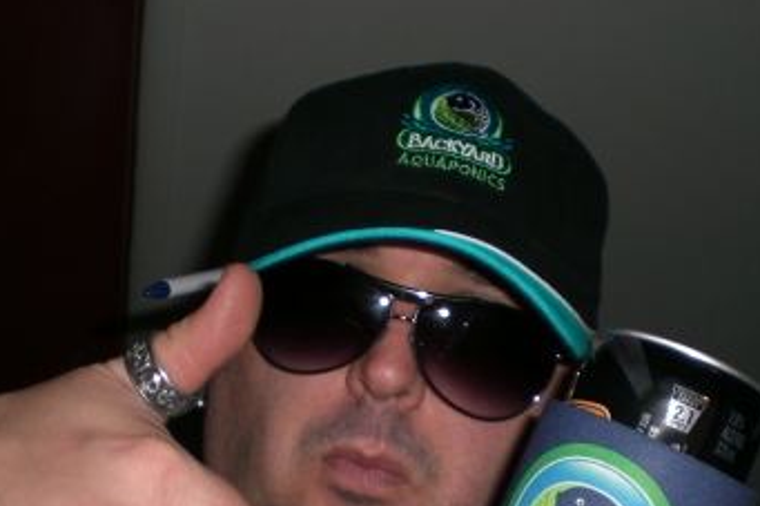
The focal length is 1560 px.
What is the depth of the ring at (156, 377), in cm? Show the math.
Edges: (129, 346), (189, 411)
True size ≈ 2.7 cm
Size in the image = √((189 − 129)² + (411 − 346)²) = 88 px
Depth = focal length × true size ÷ size in the image = 1560 × 2.7 ÷ 88 = 47.9 cm
